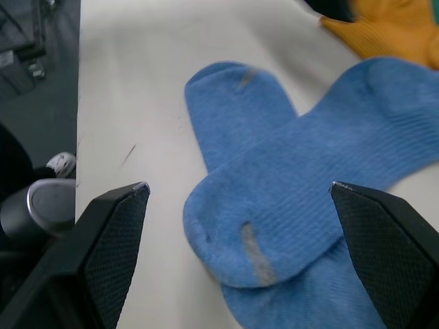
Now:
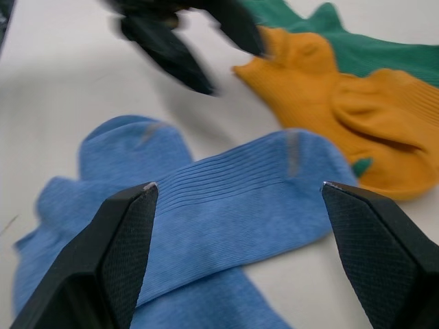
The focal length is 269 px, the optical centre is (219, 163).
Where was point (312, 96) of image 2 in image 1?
[408, 49]
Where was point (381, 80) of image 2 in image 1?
out of view
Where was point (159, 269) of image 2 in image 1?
[279, 192]
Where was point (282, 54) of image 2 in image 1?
[374, 5]
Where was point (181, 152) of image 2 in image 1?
[281, 96]
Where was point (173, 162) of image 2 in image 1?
[275, 105]
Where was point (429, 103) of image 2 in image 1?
out of view
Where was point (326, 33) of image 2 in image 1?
out of view
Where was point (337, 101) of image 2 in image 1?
[436, 53]
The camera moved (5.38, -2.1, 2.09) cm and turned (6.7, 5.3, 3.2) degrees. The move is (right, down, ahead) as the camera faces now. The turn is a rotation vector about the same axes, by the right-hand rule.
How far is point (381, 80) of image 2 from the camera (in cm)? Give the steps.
Same point in image 1: out of view, so can't triangulate
Depth by eye ≈ 22.0 cm
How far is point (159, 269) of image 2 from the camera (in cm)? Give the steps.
Same point in image 1: (279, 192)
Lens distortion: small
Corrected for the turn = (279, 192) rotated by (-6.7, -5.3, -3.2) degrees = (257, 221)
Shift in x = 257 − 159 = 98 px
Pixels from centre = 257 − 219 = 38 px
Depth = (focal length × move right − pixels from centre × move ahead) ÷ shift = (269 × 5.38 − 38 × 2.09) ÷ 98 = (1447.22 − 79.42) ÷ 98 = 1367.8 ÷ 98 = 14.0 cm
